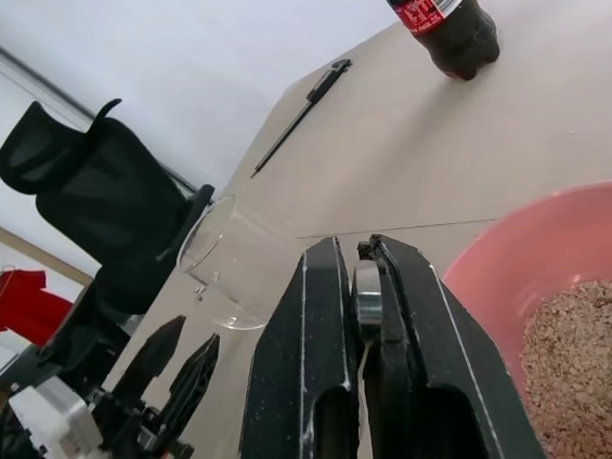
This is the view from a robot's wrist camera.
depth at point (x=16, y=154): 1.011 m.
est. distance point (x=50, y=434) to point (x=47, y=171): 0.958 m.
point (x=50, y=434) or point (x=393, y=148) in front: Point (x=50, y=434).
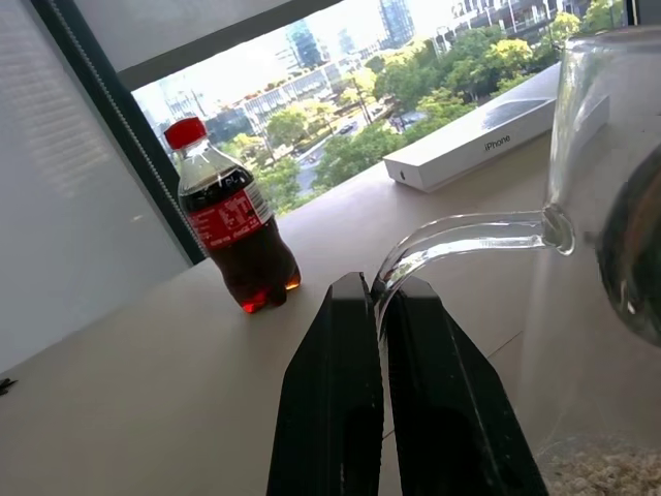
depth at point (x=413, y=308): 0.077 m.
est. distance point (x=218, y=161) to point (x=528, y=133): 0.323 m.
point (x=218, y=161) or point (x=578, y=447) in front: Point (x=578, y=447).
